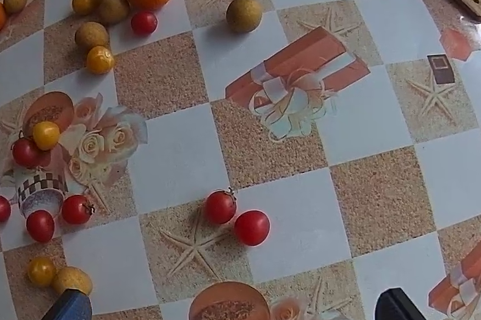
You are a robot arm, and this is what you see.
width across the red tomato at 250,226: 21 millimeters
